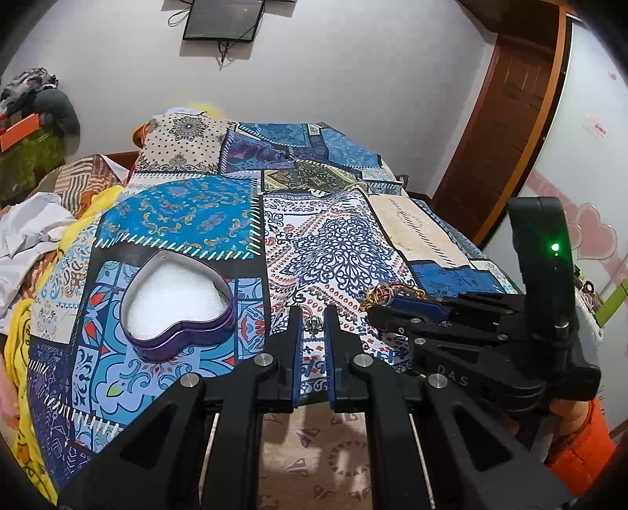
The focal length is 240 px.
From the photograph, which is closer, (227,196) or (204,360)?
(204,360)

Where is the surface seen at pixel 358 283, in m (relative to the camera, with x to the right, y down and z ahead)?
(0.041, 0.029, 0.224)

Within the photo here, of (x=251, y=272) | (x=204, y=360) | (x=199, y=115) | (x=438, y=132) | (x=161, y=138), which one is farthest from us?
(x=438, y=132)

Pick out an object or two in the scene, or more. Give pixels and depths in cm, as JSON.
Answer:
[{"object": "heart-shaped tin", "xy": [178, 301], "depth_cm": 17.6}, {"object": "patchwork bedspread", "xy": [345, 250], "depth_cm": 25.0}, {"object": "small silver trinket", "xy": [313, 324], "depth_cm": 17.8}]

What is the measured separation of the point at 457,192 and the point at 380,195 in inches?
70.68

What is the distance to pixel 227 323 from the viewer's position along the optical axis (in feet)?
0.58

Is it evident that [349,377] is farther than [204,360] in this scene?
No

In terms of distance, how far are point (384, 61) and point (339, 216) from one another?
5.188ft

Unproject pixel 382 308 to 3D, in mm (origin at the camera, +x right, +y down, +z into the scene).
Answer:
(52, 43, 178)

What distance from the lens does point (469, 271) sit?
0.29 m

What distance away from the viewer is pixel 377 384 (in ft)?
0.22

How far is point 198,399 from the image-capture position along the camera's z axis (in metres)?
0.06

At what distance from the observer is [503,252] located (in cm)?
100.0

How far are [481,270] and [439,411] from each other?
0.36 m

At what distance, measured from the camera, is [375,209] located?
36.1 cm

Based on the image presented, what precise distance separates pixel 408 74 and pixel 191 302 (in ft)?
6.22

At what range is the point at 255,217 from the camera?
311mm

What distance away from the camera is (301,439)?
11.1 cm
